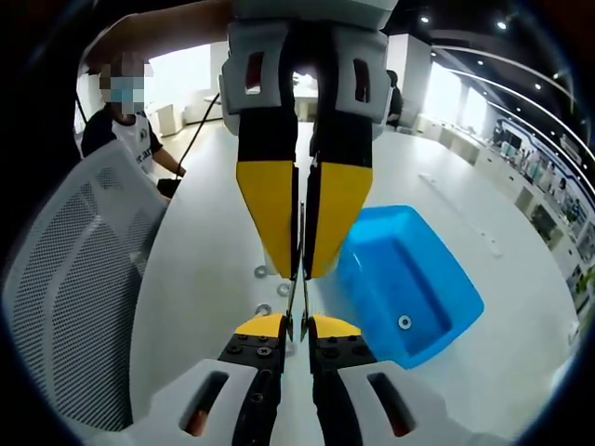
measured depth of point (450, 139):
212.8 centimetres
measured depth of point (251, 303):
17.8 centimetres
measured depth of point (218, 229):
25.1 centimetres
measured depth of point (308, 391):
11.8 centimetres
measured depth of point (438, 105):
272.2 centimetres
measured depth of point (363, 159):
6.9 centimetres
